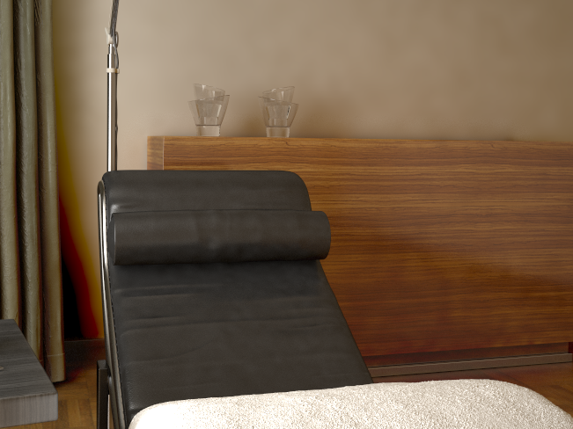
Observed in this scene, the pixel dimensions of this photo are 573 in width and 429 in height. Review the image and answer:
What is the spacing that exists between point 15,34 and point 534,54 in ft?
7.45

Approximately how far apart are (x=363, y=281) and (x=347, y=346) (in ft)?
3.48

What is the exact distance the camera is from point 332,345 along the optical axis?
1854 millimetres

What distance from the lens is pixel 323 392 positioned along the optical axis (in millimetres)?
1216

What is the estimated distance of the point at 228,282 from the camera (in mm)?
1975

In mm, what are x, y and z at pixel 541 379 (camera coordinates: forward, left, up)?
(2992, -960, -619)

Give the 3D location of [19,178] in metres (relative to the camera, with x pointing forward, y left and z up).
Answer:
(2.62, 0.91, 0.12)

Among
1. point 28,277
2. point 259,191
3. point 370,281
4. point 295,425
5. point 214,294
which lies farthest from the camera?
point 370,281

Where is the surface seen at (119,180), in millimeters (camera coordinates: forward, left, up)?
(2067, 448, 91)

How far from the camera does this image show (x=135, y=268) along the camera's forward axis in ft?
6.41

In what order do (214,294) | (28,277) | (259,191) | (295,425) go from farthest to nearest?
(28,277) > (259,191) > (214,294) > (295,425)

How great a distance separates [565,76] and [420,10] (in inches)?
31.2

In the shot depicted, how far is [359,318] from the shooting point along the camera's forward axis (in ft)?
9.57

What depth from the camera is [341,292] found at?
9.47 ft

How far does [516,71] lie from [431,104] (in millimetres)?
450

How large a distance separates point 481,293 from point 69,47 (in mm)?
1854

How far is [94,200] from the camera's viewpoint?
9.88 feet

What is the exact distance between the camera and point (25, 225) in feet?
8.64

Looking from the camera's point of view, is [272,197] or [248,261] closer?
[248,261]

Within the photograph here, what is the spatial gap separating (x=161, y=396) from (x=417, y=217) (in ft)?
5.11

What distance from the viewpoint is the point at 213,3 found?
121 inches

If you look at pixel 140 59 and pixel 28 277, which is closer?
pixel 28 277

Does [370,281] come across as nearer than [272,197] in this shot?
No
